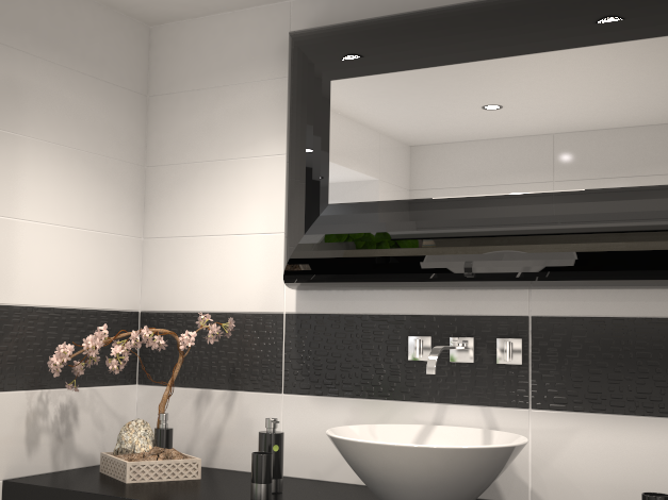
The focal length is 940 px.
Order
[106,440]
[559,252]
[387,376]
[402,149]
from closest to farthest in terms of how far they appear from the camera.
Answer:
[559,252] → [402,149] → [387,376] → [106,440]

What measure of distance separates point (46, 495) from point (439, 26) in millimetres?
1864

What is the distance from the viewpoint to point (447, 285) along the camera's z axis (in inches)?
115

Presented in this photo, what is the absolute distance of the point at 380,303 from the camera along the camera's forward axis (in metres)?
3.12

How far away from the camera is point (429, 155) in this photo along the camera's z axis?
2.80 meters

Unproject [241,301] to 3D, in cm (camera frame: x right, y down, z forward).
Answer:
(-33, 19, 337)

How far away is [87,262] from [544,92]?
5.50ft

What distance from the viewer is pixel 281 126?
3357mm

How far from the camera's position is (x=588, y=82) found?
8.55ft

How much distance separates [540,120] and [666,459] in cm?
100

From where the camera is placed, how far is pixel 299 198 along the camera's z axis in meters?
3.02

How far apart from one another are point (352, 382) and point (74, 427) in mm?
986

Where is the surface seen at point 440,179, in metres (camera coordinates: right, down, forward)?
(0.31, -0.21, 2.78)

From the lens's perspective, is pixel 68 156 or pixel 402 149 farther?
pixel 68 156

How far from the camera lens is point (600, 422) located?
277 cm

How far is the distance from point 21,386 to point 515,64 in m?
1.84

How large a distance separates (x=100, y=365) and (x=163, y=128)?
938mm

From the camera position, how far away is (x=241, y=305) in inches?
133

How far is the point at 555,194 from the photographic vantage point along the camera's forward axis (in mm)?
2626

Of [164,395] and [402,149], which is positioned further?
[164,395]

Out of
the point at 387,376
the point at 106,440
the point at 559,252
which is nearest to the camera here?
the point at 559,252

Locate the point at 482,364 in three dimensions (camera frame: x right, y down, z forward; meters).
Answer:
(0.45, 0.35, 2.94)

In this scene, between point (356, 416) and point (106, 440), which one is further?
point (106, 440)
